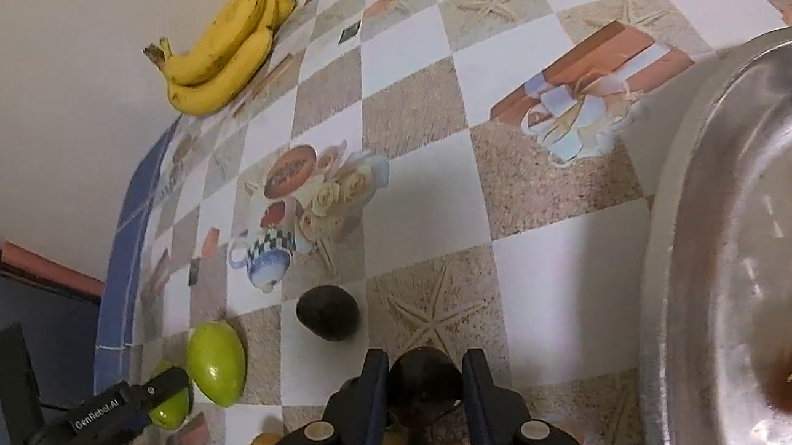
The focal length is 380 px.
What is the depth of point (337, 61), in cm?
26.2
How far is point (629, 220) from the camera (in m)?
0.128
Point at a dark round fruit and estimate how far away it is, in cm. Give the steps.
Location: (328, 311)
Endpoints: (303, 294), (356, 330)
Size in pixels = √((356 − 303)² + (330 − 294)²) = 64 px
Actual size ≈ 3.0 cm
Distance = focal length × actual size / size in pixels = 380 × 3.0 / 64 = 17.8 cm
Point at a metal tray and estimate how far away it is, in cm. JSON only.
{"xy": [724, 208], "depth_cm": 10.0}
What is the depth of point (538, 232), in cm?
14.7
